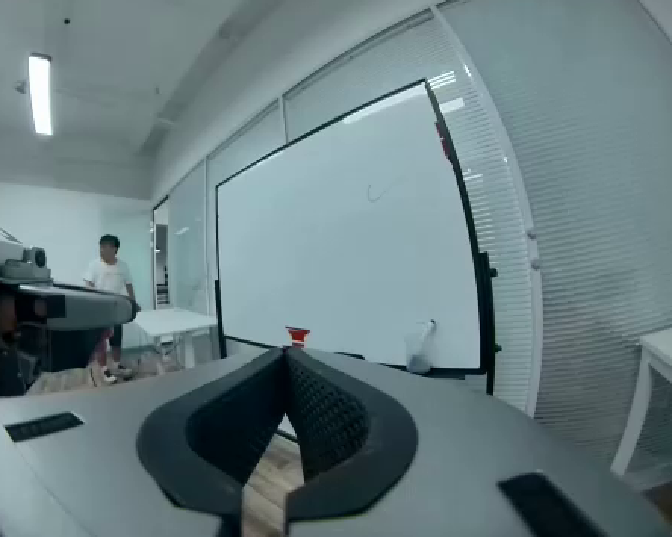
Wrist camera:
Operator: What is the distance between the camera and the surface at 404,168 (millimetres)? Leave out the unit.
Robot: 684
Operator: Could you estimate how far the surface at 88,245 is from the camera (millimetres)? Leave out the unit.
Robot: 2062
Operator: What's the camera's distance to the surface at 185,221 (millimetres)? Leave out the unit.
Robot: 2198
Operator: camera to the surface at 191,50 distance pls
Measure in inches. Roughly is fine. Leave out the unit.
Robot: 54
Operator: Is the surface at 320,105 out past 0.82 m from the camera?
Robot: yep
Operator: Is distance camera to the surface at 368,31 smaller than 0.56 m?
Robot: nope
